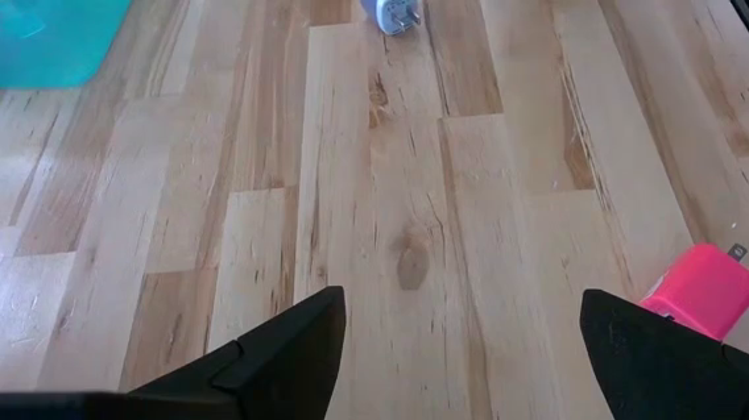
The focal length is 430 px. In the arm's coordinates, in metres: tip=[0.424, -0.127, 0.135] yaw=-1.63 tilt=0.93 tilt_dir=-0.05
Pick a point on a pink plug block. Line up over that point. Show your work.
Pink plug block: pixel (703, 290)
Spot straight below the gripper: (451, 409)
Error right in the image: about 0.112 m
Error up in the image: about 0.040 m
Image right, in the arm's axes = (cos(yaw), sin(yaw)) = (cos(-1.63), sin(-1.63)) = (-0.059, -0.998)
Image up, in the arm's axes = (-sin(yaw), cos(yaw)) = (0.998, -0.059)
Move = error right * image right + error up * image up = 0.112 * (-0.059, -0.998) + 0.040 * (0.998, -0.059) = (0.033, -0.114) m
New position = tip + move = (0.424, -0.127) + (0.033, -0.114) = (0.457, -0.241) m
Distance to move = sqrt(0.033^2 + (-0.114)^2) = 0.119 m
Lined up already (within 0.02 m)? 0.119 >= 0.02, so no
